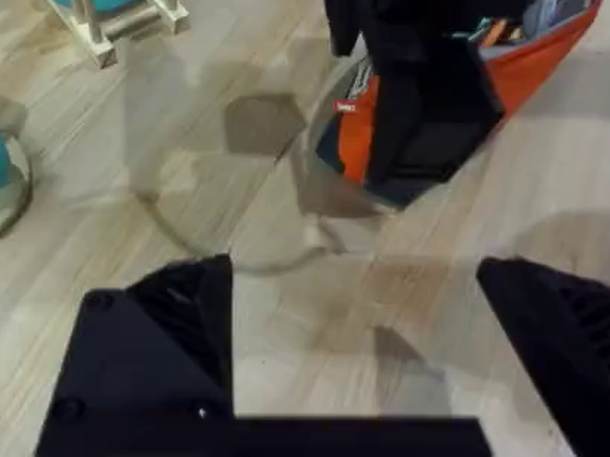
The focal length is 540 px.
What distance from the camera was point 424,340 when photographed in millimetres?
347

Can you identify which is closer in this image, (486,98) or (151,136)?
(486,98)

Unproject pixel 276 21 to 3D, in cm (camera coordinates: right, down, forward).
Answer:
(-2.5, -17.2, 44.8)

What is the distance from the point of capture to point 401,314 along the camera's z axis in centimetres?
35.2

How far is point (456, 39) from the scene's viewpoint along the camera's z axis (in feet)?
0.819

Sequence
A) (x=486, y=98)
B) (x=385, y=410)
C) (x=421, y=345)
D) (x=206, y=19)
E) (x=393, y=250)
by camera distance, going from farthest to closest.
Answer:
(x=206, y=19), (x=393, y=250), (x=421, y=345), (x=385, y=410), (x=486, y=98)

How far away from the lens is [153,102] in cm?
39.5

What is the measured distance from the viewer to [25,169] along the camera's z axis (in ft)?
1.138

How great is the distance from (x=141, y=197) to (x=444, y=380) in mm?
227

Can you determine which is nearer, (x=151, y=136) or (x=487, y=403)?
(x=487, y=403)

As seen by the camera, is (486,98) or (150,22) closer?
(486,98)

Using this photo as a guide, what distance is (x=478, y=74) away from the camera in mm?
244

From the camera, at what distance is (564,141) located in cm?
43.5

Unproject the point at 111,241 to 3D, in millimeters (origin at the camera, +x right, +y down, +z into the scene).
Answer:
(-127, 9, 343)

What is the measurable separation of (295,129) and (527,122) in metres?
0.179

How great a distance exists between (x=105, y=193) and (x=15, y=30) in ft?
0.564

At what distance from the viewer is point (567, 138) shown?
1.433 feet

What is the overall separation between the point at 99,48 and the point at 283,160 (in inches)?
6.43

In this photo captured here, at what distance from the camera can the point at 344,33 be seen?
11.99 inches

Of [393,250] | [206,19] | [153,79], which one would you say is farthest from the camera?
[206,19]

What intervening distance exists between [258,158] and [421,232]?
124 mm

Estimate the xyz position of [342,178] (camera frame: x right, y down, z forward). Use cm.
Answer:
(2.6, -3.6, 39.0)

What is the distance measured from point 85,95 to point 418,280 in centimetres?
27.5
